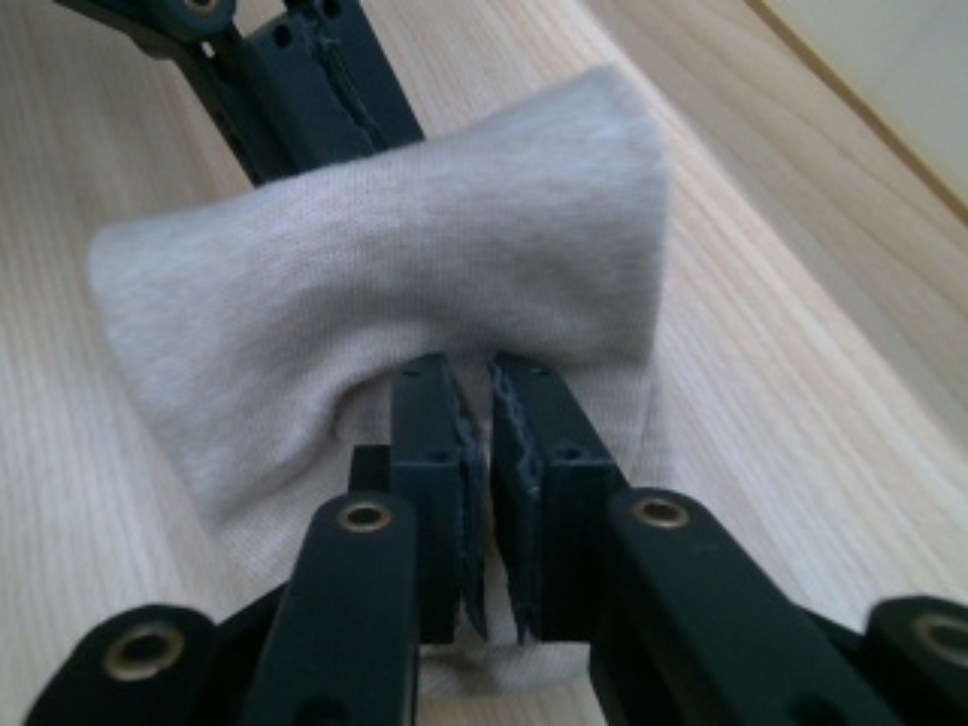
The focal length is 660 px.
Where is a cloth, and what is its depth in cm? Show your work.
Location: (464, 249)
Edges: (156, 429), (659, 266)
Apparent size = √((659 - 156)² + (429 - 266)²) = 529 px
Real size ≈ 6.8 cm
Distance = focal length · real size / apparent size = 660 · 6.8 / 529 = 8.5 cm
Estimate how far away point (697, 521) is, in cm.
6.1
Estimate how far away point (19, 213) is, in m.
0.150
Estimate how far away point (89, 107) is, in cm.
16.4
